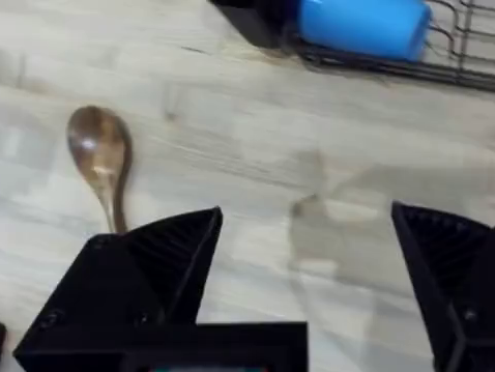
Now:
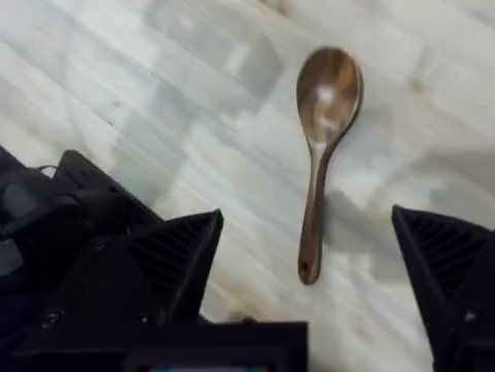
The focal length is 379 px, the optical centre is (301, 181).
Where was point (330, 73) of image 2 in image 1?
[93, 127]
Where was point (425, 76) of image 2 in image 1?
[170, 106]
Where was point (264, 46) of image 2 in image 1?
[34, 124]
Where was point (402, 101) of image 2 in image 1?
[163, 131]
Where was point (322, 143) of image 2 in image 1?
[108, 189]
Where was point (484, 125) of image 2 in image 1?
[229, 129]
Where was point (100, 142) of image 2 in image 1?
out of view
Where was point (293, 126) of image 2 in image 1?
[82, 184]
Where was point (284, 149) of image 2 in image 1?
[81, 206]
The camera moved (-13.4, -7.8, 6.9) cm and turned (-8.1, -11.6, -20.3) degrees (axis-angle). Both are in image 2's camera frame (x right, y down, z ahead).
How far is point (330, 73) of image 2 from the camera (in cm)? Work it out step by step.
In image 1: (93, 127)
Lens distortion: small
Without the rotation = (93, 127) rotated by (8.1, 11.6, 20.3) degrees = (215, 24)
Shift in x = 215 - 330 = -115 px
Pixels from centre = 215 - 301 = -86 px
Depth = (focal length × move right - pixels from centre × move ahead) / shift = (379 × (-13.4) - (-86) × 6.9) / (-115) = (-5078.6 - (-593.4)) / (-115) = -4485.2 / (-115) = 39.0 cm
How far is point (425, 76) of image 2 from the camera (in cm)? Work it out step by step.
In image 1: (170, 106)
Lens distortion: small
Without the rotation = (170, 106) rotated by (8.1, 11.6, 20.3) degrees = (289, 25)
Shift in x = 289 - 425 = -136 px
Pixels from centre = 289 - 301 = -12 px
Depth = (focal length × move right - pixels from centre × move ahead) / shift = (379 × (-13.4) - (-12) × 6.9) / (-136) = (-5078.6 - (-82.8)) / (-136) = -4995.8 / (-136) = 36.7 cm
